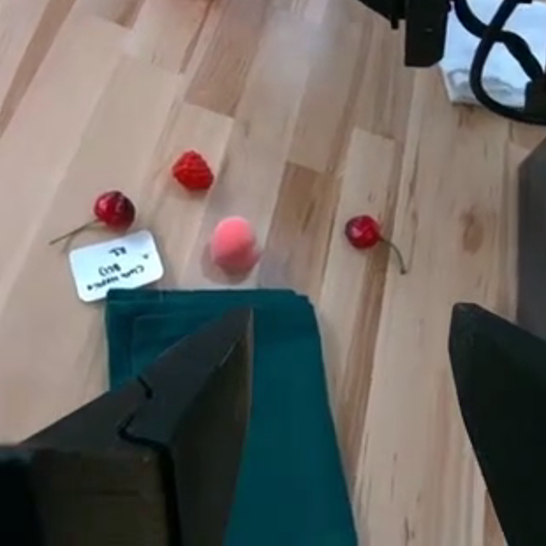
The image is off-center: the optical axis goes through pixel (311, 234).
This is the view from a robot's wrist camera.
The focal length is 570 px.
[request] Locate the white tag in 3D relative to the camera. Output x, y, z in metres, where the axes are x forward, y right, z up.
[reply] (0.345, -0.117, -0.017)
